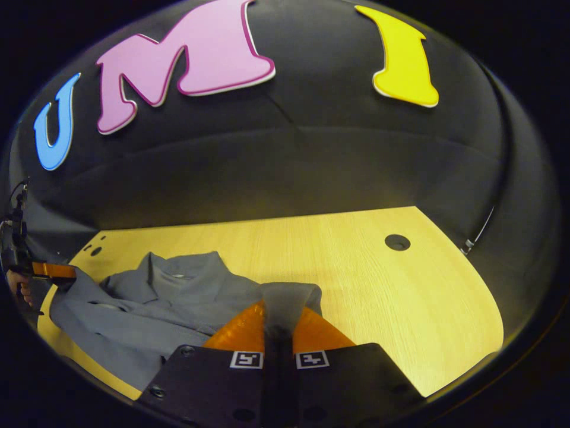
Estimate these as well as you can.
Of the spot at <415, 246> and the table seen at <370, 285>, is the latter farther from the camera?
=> no
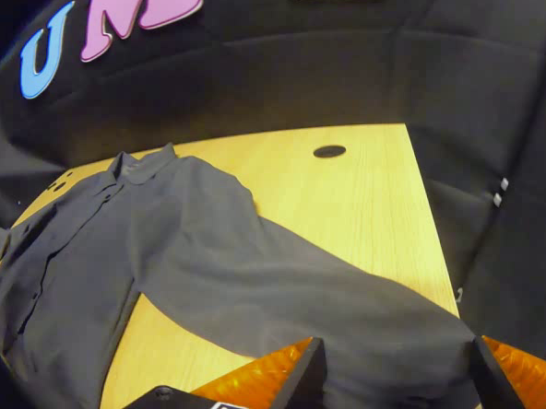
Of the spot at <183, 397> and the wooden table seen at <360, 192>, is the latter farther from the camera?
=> yes
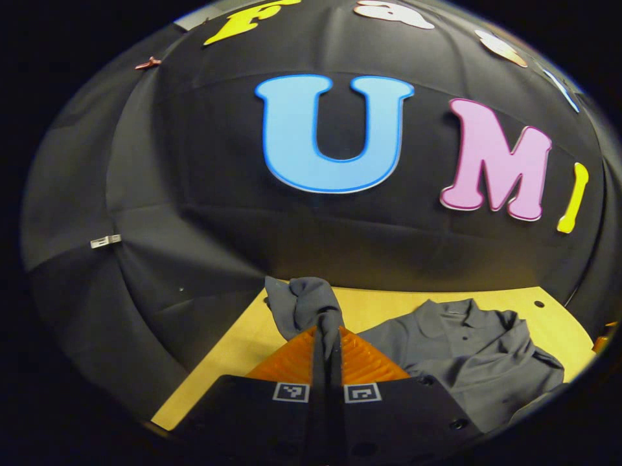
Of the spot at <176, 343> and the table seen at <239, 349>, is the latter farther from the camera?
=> no
